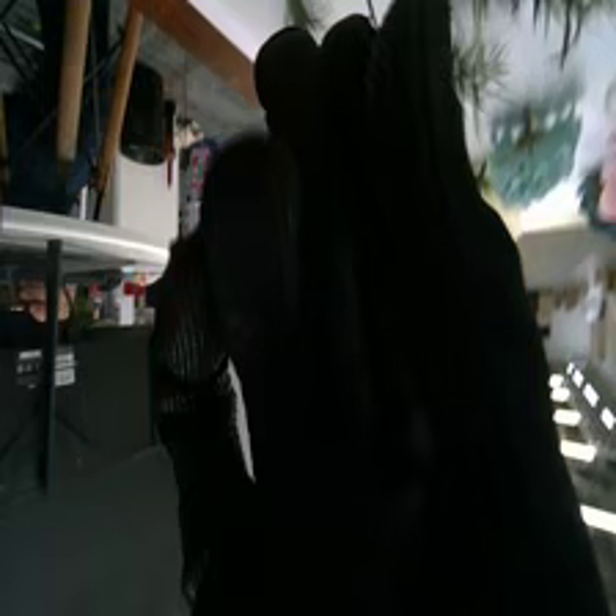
Prompt: Along the viewing direction, how far away is pixel x=39, y=471 in inches? Format: JSON
Response: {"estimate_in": 20.5}

Prompt: Work out how far pixel x=39, y=471 is from pixel x=64, y=438. Report lengths in inches. Format: JSON
Response: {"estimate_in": 1.7}

Prompt: the depth at pixel x=138, y=361 in inches? Format: JSON
Response: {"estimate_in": 25.7}

Prompt: Let me know the depth of pixel x=64, y=438. Report lengths in inches. Format: JSON
Response: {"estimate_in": 21.6}

